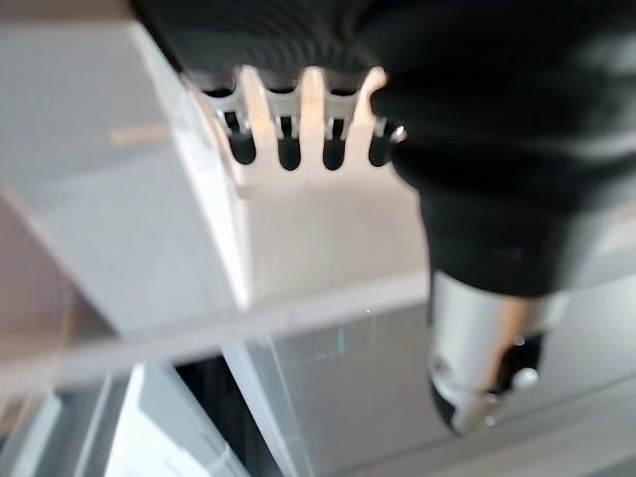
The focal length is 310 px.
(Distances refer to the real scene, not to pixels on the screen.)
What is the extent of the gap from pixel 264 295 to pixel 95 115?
8.3cm

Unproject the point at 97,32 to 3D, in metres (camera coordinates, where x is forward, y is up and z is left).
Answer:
(0.055, 0.040, 0.040)

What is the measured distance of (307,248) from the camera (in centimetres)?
15.2

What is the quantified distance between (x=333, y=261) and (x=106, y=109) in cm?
10.1

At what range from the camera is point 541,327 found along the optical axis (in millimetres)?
63

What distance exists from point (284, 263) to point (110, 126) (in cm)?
8.9

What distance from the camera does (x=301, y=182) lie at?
7.61 inches

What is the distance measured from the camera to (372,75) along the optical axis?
0.605 ft

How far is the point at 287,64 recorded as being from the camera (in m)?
0.07

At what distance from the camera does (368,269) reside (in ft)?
0.47

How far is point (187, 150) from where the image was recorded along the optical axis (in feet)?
0.25

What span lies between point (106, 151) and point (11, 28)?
0.02 m

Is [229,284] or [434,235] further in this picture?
[229,284]

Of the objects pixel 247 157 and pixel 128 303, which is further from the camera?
pixel 247 157

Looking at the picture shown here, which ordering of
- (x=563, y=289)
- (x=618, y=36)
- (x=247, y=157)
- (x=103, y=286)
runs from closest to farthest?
(x=618, y=36) < (x=563, y=289) < (x=103, y=286) < (x=247, y=157)

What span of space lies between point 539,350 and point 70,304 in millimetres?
138

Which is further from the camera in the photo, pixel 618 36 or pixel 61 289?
pixel 61 289

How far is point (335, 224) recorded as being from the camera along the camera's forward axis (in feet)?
0.54

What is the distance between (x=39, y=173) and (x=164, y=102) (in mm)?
31

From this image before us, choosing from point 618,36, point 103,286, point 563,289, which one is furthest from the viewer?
point 103,286

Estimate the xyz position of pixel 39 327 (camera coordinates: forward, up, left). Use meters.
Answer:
(0.107, -0.024, 0.098)

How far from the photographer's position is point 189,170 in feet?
0.25

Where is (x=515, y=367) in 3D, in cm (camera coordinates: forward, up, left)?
(6.8, -2.4, -4.1)
